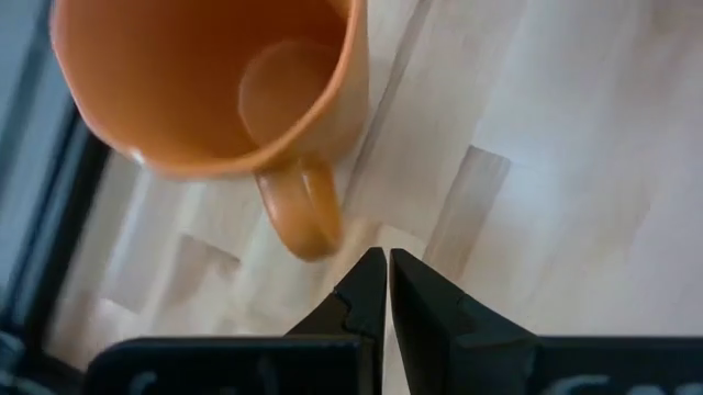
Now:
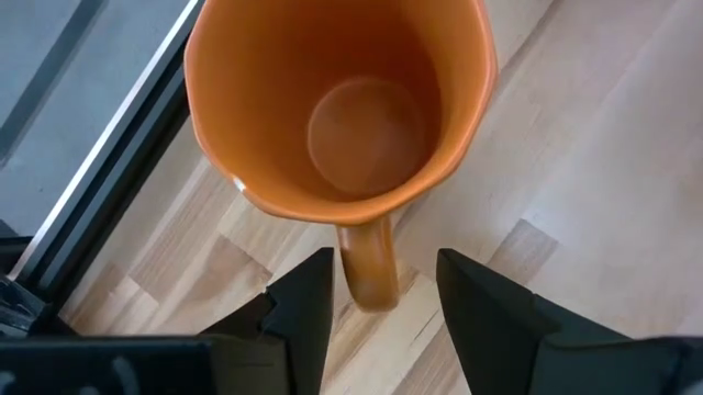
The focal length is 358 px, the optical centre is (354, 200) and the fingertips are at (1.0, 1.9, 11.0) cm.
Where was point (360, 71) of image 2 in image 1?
[268, 40]
